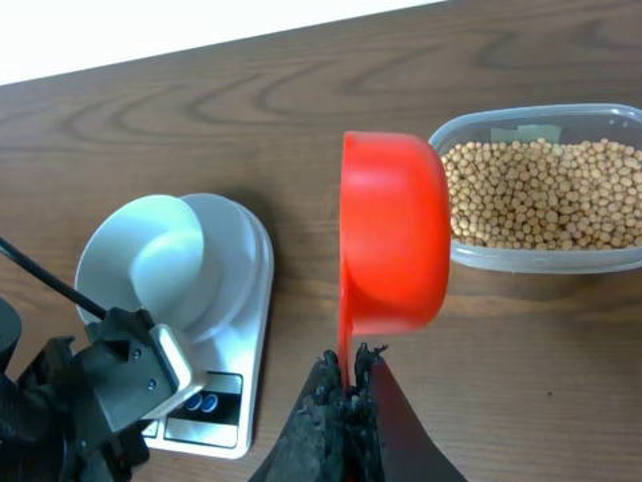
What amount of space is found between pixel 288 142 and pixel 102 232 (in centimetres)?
19.6

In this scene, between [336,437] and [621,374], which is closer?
[336,437]

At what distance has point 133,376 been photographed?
0.247 metres

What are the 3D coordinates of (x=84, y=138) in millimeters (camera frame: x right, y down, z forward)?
(-302, -131, 563)

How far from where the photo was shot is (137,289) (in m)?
0.387

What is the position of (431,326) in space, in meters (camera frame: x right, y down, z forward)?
(0.086, 0.066, 0.335)

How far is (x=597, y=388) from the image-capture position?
28.5 centimetres

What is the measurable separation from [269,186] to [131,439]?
25.4 centimetres

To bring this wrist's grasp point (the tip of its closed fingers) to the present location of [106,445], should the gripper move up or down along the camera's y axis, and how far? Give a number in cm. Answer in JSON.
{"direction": "down", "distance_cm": 8.3}

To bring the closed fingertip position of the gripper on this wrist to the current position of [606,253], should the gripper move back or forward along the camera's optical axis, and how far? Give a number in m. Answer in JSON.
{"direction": "forward", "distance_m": 0.155}

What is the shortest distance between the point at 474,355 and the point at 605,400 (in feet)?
0.286

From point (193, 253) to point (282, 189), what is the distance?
0.354 feet

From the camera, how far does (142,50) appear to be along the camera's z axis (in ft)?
1.888

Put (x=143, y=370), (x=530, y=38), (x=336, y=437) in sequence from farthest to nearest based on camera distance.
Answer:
(x=530, y=38)
(x=143, y=370)
(x=336, y=437)

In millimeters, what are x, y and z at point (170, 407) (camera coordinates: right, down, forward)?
(-90, 100, 263)

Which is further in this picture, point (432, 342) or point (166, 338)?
point (432, 342)

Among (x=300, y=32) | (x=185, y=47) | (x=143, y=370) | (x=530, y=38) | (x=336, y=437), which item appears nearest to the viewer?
(x=336, y=437)

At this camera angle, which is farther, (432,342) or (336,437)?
(432,342)

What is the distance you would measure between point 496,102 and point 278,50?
262mm

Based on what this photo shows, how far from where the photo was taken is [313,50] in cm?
49.5

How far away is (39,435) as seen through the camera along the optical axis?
0.716 feet

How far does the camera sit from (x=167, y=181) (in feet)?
1.597

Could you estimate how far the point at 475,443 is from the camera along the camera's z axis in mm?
295

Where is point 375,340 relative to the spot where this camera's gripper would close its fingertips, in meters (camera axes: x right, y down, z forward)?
(0.040, 0.045, 0.251)

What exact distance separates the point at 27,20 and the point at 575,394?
714mm

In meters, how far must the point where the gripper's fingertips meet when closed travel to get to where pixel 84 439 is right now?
0.219

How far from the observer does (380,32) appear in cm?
47.5
